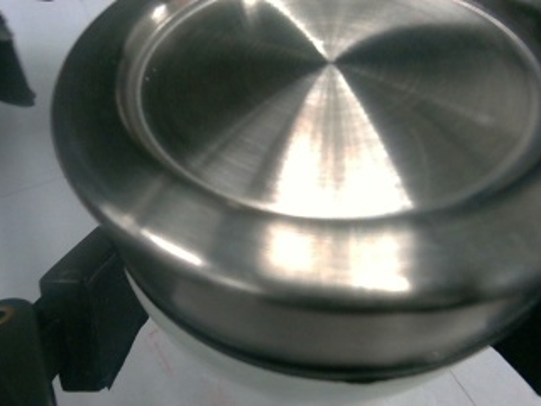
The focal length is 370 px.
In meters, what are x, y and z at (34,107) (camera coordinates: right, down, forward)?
(-0.168, -0.068, 0.258)

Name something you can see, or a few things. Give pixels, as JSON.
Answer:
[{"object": "lid", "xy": [333, 119]}]

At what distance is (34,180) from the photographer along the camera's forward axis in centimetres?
22.1

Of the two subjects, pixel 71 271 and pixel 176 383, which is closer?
pixel 71 271

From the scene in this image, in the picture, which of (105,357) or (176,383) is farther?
(176,383)

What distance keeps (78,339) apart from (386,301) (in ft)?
0.180

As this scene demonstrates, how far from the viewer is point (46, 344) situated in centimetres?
6.1

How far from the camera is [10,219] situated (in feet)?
0.672

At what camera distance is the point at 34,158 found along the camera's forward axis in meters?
0.231

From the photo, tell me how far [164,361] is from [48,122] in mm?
186

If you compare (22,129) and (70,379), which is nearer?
(70,379)

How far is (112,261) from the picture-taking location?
0.236 ft

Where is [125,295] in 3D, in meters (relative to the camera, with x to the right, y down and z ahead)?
(-0.030, 0.019, 0.077)

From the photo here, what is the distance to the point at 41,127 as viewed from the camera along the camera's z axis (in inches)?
9.72

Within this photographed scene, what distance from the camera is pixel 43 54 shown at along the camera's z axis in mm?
293

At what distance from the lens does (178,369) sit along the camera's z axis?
0.529 ft

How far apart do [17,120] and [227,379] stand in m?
0.223
